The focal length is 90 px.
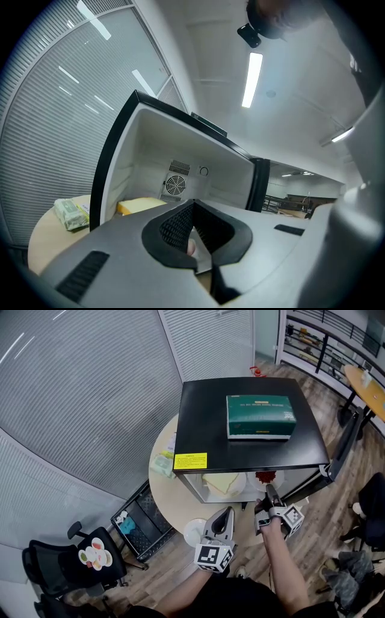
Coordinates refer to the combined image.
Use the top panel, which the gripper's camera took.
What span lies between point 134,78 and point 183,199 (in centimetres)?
116.9

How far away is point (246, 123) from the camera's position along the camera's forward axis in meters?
2.52

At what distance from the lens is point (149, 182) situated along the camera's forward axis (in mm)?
325

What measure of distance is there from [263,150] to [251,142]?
461 millimetres

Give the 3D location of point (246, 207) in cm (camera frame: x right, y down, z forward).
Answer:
(18.8, 17.9, 26.0)

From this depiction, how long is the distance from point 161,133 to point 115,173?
0.13 metres

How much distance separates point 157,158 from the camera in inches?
13.53

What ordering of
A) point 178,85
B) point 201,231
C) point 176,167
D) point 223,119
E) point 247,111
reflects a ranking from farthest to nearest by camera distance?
point 223,119
point 247,111
point 178,85
point 176,167
point 201,231

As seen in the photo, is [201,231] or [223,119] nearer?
[201,231]

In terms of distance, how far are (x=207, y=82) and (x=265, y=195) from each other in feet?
8.35

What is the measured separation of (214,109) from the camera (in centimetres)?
271.9

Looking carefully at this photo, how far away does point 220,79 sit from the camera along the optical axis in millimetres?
1761

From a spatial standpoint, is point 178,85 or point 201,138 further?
point 178,85

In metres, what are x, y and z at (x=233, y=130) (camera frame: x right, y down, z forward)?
(1.364, -0.800, 2.793)

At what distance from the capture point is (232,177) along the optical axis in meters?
0.34

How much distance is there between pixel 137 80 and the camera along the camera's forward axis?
716mm

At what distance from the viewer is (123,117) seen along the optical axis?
12.4 centimetres

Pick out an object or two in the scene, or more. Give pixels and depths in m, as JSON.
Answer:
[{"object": "yellow food", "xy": [141, 207], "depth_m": 0.185}]
